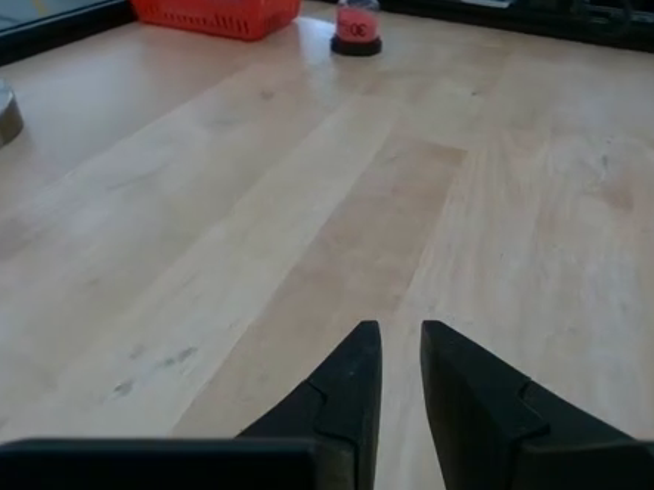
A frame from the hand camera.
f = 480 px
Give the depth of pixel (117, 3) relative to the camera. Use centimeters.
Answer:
45.4 centimeters
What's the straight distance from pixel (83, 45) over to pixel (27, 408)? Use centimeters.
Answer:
36.0 centimeters
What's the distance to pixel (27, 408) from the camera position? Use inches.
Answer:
5.9 inches
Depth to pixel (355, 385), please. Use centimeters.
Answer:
7.2 centimeters
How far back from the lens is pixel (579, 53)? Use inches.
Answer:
17.2 inches
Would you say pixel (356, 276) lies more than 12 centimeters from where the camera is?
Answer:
Yes
